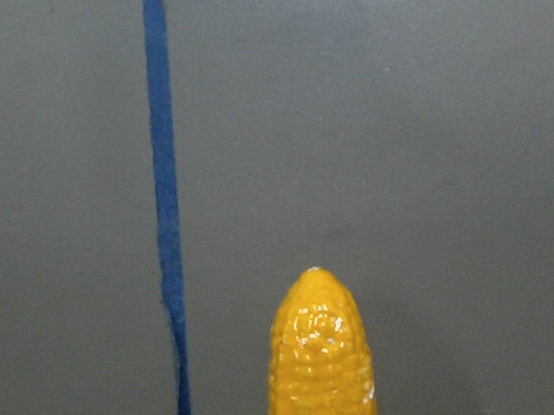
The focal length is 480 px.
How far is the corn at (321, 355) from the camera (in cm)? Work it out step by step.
Actual size ≈ 3.4 cm
Edge pixels: (272, 357), (371, 355)
Apparent size = sqrt((371 - 272)^2 + (357 - 355)^2) = 99 px
Distance = focal length * actual size / apparent size = 480 * 3.4 / 99 = 16.5 cm
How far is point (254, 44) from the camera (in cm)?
20.0
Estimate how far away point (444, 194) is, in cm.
19.2
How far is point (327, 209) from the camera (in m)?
0.196
